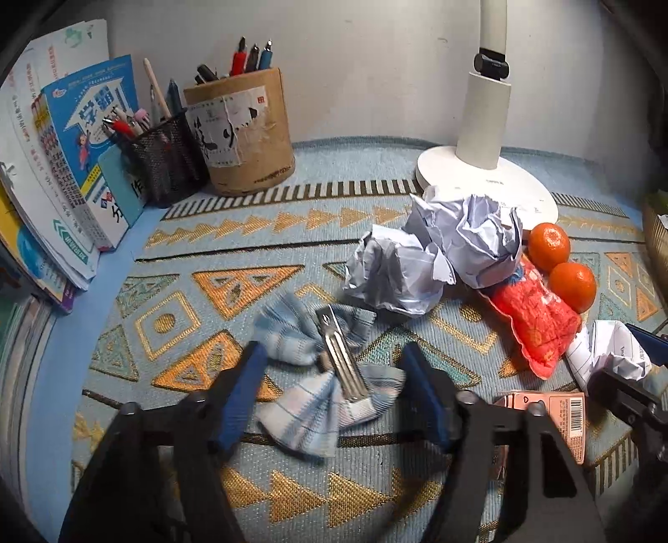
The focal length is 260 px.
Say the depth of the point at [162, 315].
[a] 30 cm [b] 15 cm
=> b
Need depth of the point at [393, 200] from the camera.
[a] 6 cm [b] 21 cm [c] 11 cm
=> b
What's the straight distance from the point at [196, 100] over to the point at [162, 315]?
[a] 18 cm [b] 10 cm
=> a
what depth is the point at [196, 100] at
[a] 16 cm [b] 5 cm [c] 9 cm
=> a
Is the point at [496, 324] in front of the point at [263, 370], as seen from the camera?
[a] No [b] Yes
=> a
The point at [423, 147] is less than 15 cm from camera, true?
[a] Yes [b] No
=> b
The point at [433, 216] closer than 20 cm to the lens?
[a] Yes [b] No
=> a
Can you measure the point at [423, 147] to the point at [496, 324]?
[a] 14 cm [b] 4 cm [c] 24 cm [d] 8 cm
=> c
